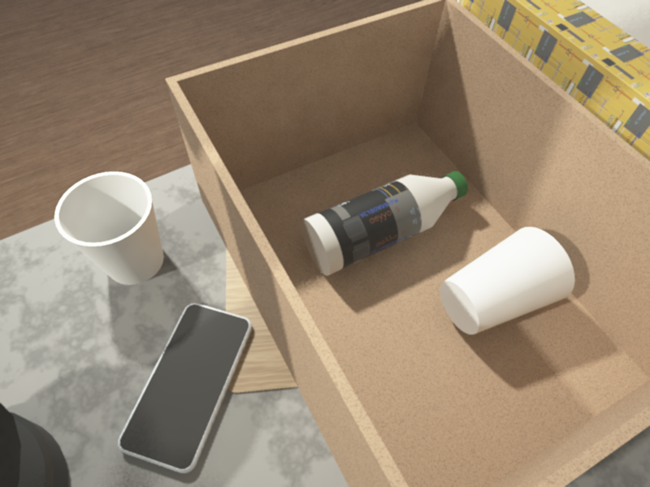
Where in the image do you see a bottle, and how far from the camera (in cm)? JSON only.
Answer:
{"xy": [379, 219], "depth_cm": 47.3}

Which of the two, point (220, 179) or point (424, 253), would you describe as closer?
point (220, 179)

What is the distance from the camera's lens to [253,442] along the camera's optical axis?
1.359ft

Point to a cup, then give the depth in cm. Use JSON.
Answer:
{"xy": [509, 282], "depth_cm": 42.4}

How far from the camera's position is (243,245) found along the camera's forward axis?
0.389m

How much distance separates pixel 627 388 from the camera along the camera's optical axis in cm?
44.5

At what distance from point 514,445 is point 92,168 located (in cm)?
167.8

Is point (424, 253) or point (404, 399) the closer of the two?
point (404, 399)

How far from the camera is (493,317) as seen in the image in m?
0.425

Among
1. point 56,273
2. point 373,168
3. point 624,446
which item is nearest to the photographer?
point 624,446

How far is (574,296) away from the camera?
49.6cm

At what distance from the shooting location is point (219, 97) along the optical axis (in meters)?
0.447

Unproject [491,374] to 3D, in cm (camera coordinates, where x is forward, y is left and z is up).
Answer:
(44.9, -15.6, -12.2)

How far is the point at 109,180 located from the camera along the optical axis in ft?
1.506

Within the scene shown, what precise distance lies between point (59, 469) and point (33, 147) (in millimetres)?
1693

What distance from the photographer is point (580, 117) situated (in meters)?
0.405

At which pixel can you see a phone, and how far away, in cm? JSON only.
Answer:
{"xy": [186, 389], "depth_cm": 42.8}

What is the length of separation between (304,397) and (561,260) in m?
0.261

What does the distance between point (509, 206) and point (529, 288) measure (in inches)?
5.25

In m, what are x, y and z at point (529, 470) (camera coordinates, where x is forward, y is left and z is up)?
(0.336, -0.142, -0.158)
